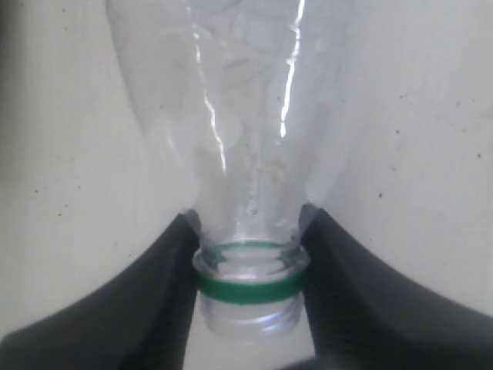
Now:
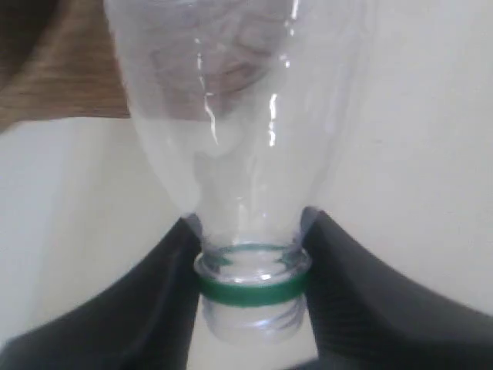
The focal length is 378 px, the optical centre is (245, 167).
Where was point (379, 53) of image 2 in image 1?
out of view
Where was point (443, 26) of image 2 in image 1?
out of view
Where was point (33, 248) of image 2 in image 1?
out of view
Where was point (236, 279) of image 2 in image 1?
moved
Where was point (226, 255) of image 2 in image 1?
moved
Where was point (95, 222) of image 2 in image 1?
out of view
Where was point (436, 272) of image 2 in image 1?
out of view
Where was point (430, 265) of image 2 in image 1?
out of view
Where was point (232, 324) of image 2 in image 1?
moved
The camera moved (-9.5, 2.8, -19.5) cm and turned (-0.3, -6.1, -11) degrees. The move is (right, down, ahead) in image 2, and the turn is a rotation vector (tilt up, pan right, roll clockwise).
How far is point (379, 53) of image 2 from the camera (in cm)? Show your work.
Same point in image 1: out of view, so can't triangulate
Depth by eye ≈ 33.5 cm
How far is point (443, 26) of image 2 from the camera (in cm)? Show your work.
Same point in image 1: out of view, so can't triangulate
Depth by eye ≈ 31.0 cm
